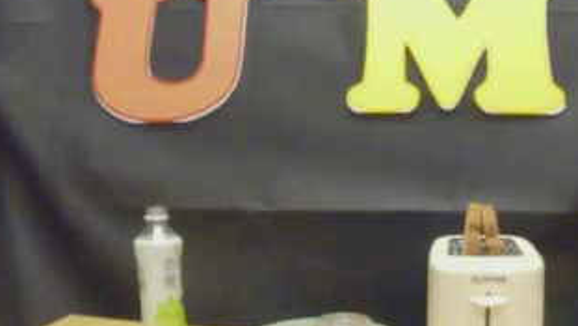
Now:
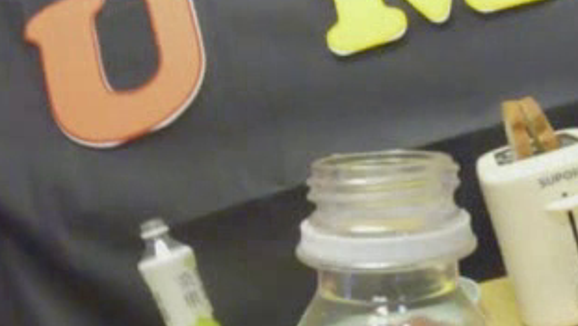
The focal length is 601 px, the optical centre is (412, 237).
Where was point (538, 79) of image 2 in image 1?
[510, 182]
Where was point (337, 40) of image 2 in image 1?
[355, 97]
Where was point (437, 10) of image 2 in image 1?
[448, 98]
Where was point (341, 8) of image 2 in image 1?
[367, 70]
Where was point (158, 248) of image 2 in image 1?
[156, 232]
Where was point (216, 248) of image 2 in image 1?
[197, 241]
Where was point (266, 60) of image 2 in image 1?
[290, 94]
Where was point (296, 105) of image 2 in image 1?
[301, 141]
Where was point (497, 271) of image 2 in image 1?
out of view
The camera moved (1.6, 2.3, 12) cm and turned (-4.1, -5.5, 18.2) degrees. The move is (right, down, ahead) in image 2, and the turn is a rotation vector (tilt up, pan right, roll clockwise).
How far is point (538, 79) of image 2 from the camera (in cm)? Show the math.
In image 1: (510, 182)
Lens distortion: too large to triangulate
Depth ≈ 75.0 cm
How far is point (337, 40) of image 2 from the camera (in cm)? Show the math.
In image 1: (355, 97)
Lens distortion: too large to triangulate
Depth ≈ 75.9 cm
